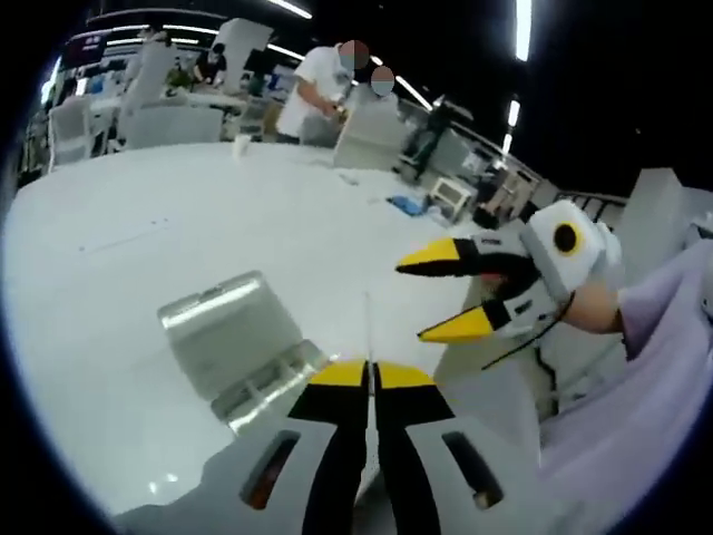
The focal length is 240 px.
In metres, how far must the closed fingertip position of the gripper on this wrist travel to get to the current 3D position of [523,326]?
0.122

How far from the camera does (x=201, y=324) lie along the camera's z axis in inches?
8.74

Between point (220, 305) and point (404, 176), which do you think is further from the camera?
point (404, 176)

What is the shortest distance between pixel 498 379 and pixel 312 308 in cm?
32.7

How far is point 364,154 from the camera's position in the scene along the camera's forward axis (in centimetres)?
126.9

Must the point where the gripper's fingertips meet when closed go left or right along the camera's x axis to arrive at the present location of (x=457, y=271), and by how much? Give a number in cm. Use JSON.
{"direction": "right", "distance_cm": 7.3}

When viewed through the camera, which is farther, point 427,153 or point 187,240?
point 427,153

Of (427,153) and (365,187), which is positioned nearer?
(365,187)

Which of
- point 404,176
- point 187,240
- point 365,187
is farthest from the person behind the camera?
point 404,176

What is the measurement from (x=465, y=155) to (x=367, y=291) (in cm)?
552.2

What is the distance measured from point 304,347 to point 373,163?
1334 mm

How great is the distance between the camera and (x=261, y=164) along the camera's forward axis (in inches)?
32.43

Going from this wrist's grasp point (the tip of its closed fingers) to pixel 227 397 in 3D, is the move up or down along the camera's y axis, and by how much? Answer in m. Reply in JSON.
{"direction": "down", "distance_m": 0.097}

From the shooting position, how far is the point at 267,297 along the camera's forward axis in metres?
0.305

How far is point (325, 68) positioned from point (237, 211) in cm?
131.1

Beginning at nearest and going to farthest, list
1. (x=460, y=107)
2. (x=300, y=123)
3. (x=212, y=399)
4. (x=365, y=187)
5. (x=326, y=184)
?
(x=212, y=399) → (x=326, y=184) → (x=365, y=187) → (x=300, y=123) → (x=460, y=107)

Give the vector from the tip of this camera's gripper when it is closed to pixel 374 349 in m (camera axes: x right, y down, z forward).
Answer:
(0.017, 0.103, 0.263)

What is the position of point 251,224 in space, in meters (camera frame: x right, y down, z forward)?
(-0.270, -0.083, 0.508)

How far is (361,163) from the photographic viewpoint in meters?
1.295

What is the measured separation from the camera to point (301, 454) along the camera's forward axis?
44mm

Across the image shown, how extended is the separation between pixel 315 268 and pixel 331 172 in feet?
2.408

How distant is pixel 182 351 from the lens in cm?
18.9

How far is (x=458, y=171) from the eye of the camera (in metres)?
5.016

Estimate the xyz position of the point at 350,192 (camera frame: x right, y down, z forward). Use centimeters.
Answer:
(-6.5, -27.7, 94.8)

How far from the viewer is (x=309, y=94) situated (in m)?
1.155

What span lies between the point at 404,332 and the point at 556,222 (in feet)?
1.170

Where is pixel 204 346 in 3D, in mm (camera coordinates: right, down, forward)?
(-186, 99, 212)
